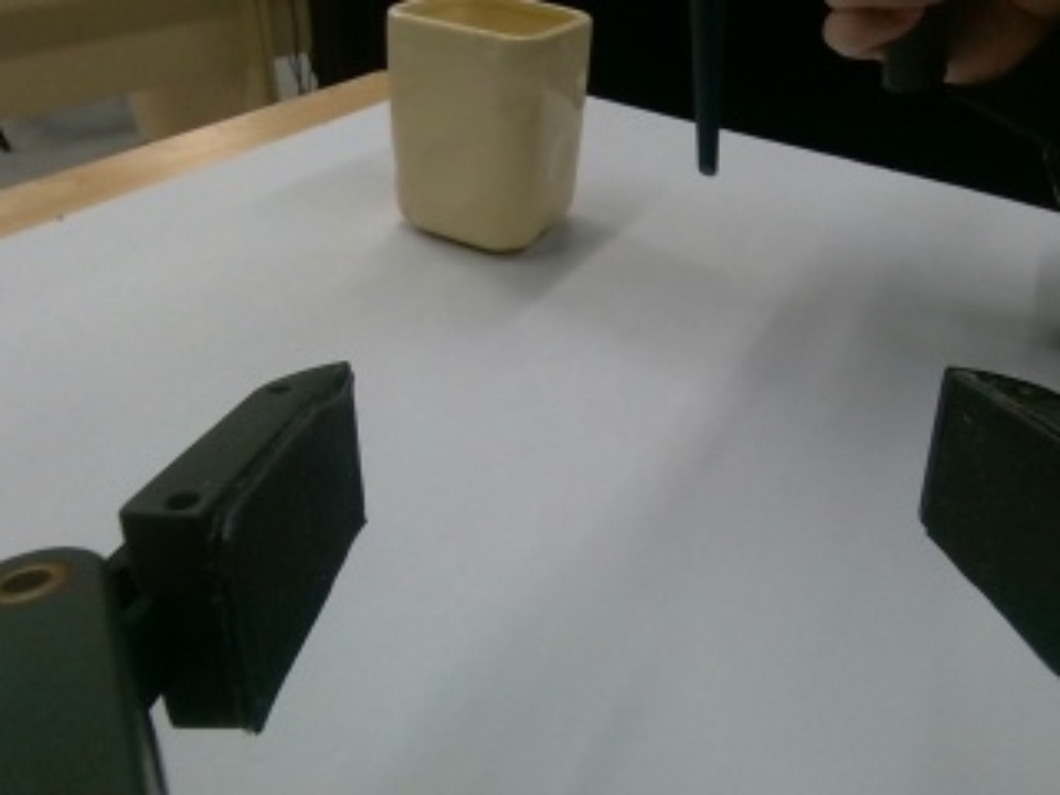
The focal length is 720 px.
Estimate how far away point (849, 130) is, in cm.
70.9
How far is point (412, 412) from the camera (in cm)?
28.6
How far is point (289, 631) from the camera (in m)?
0.078
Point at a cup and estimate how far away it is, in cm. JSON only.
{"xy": [488, 114], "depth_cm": 33.7}
